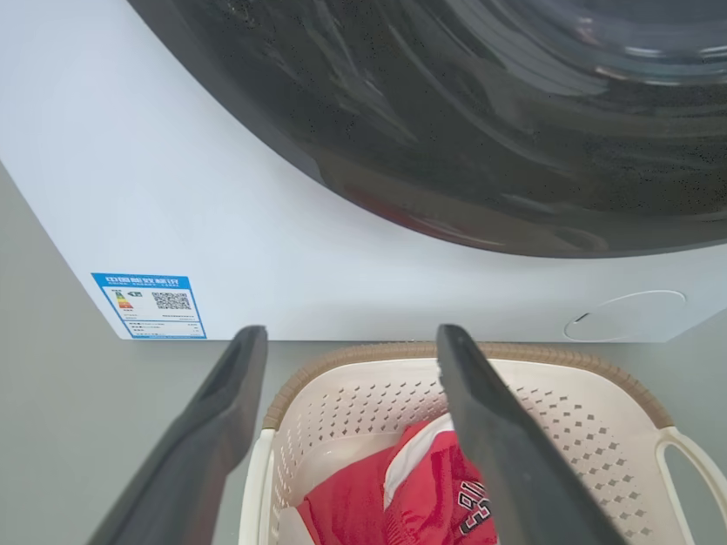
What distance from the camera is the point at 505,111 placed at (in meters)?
0.219

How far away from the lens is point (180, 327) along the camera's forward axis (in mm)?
395

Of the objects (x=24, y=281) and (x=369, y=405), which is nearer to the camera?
(x=369, y=405)

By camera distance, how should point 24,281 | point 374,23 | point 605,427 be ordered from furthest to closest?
point 24,281, point 605,427, point 374,23

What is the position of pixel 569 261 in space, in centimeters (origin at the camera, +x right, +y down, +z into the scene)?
(16.9, -0.9, 35.4)

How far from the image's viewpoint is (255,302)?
0.368 meters

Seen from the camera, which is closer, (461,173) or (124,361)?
(461,173)

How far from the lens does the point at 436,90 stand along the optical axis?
20.7 centimetres

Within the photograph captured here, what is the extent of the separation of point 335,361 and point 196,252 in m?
0.127

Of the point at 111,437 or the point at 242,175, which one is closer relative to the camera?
the point at 242,175

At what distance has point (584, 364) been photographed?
0.334 meters

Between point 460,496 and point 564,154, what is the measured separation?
26.1 centimetres

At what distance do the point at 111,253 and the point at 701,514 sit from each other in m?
0.617

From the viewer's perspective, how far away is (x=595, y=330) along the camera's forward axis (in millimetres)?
471

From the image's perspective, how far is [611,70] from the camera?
217mm

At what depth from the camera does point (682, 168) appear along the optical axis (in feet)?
0.781

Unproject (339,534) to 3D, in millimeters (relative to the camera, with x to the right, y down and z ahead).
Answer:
(-18, 201, 313)

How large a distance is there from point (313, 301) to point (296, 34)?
23.3 cm

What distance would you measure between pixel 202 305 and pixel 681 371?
0.580 m

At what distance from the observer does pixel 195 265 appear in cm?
32.0

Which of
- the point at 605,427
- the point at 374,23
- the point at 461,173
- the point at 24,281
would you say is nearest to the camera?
the point at 374,23

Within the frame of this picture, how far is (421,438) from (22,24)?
0.335 metres

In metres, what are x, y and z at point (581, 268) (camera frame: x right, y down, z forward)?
(0.184, -0.003, 0.364)
